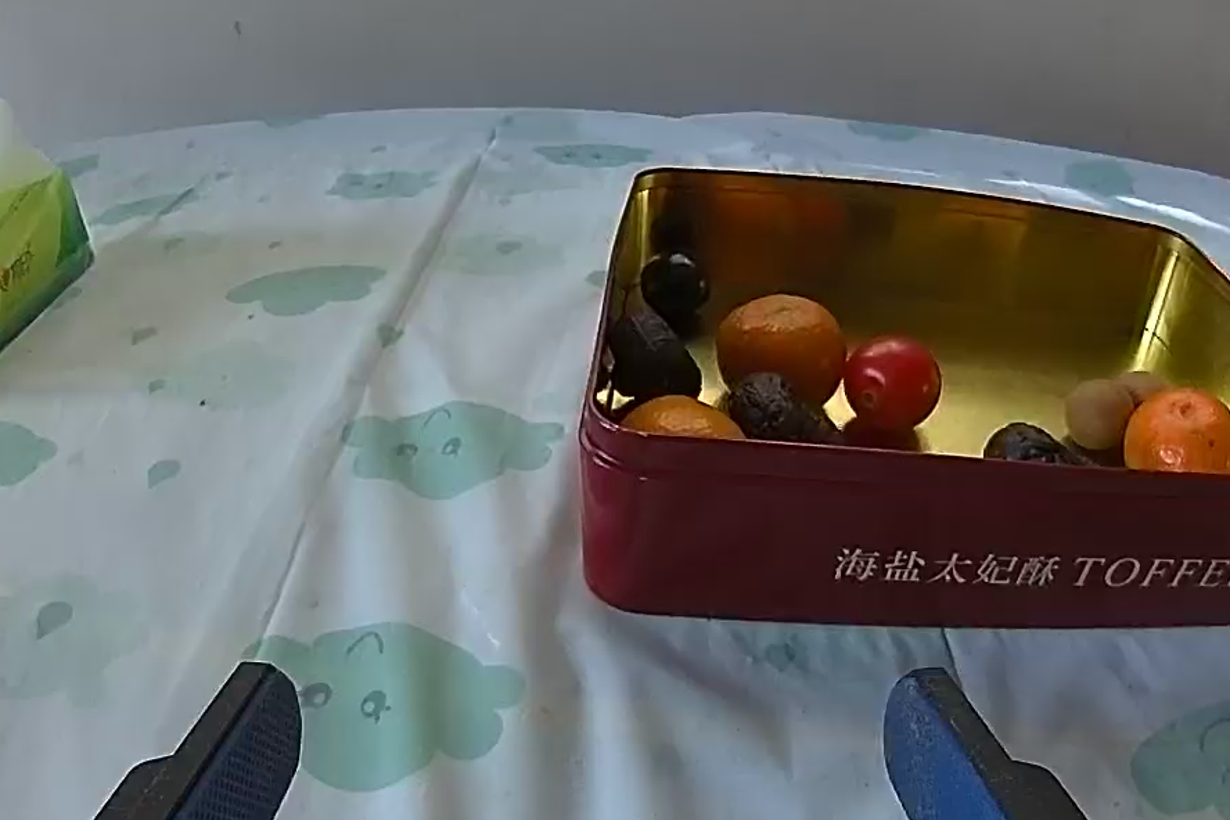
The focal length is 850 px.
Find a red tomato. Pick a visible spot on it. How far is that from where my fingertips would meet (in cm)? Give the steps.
Where the fingertips would meet: pixel (587, 663), depth ≈ 13.1 cm
Red tomato: pixel (888, 374), depth ≈ 24.4 cm
Forward = object depth − fingertip depth = 24.4 − 13.1 = 11.3 cm
Right of the fingertips ≈ 9.0 cm
Down from the fingertips ≈ -5.5 cm
Distance = √(forward² + right² + down²) = √(11.3² + 9.0² + (-5.5)²) = 15.5 cm
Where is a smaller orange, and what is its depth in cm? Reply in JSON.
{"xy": [1180, 431], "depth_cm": 20.9}
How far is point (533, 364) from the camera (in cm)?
29.4
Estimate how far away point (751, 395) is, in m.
0.222
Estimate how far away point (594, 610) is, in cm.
20.2
